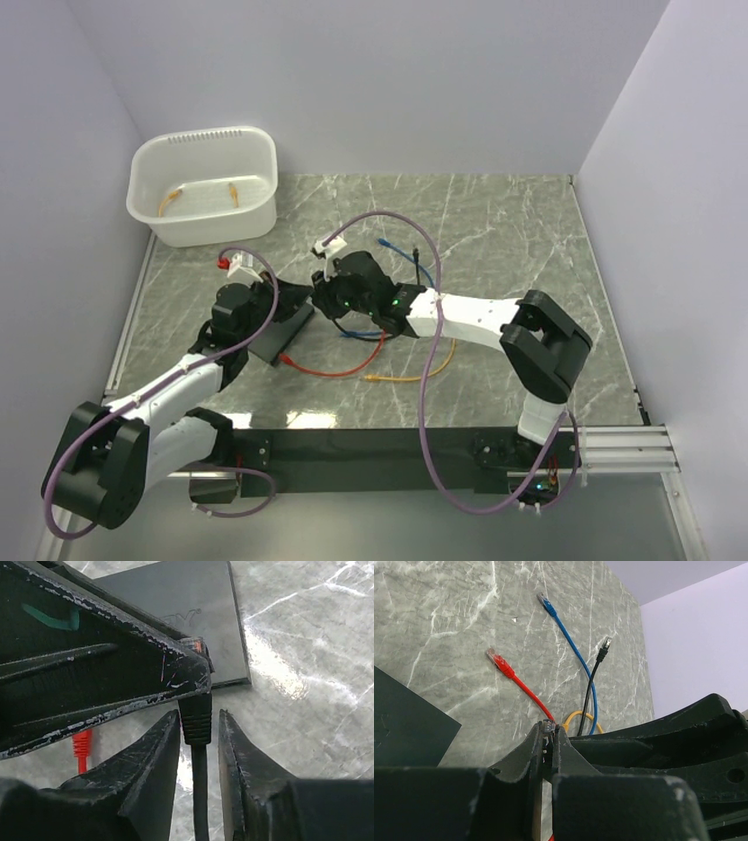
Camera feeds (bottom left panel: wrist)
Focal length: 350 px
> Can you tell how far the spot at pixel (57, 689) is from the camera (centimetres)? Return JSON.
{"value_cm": 11.9}
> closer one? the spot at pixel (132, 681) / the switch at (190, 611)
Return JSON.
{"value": "spot at pixel (132, 681)"}
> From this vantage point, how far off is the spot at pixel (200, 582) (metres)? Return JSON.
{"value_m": 0.247}
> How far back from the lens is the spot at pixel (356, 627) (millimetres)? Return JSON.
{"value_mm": 239}
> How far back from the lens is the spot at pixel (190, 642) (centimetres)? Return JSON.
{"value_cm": 13.0}
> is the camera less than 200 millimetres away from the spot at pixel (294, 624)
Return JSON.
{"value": false}
